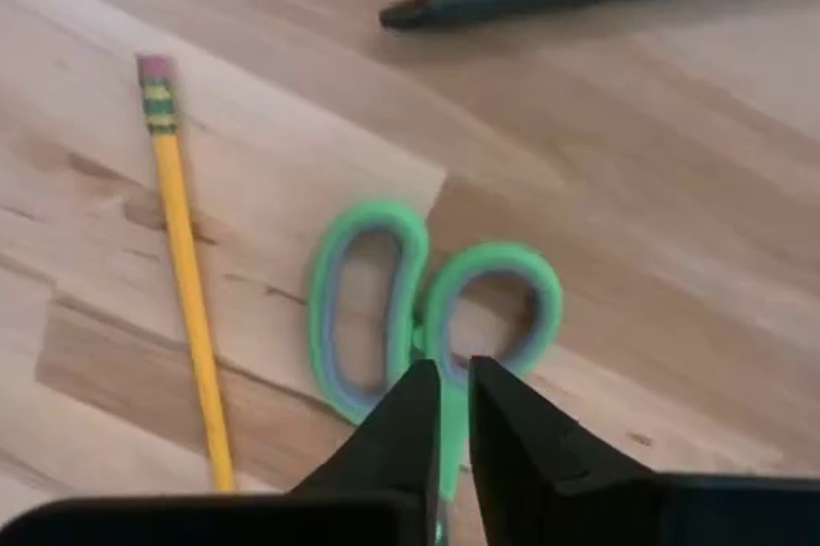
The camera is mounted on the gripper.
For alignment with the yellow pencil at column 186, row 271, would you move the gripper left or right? Horizontally, the yellow pencil at column 186, row 271 is offset from the gripper to the left.
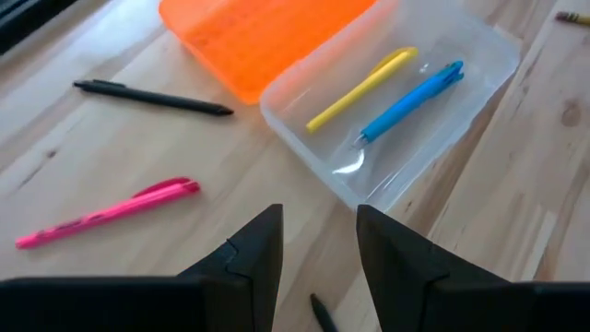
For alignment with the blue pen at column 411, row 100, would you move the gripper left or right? Horizontally, the blue pen at column 411, row 100 is offset from the gripper to the right.
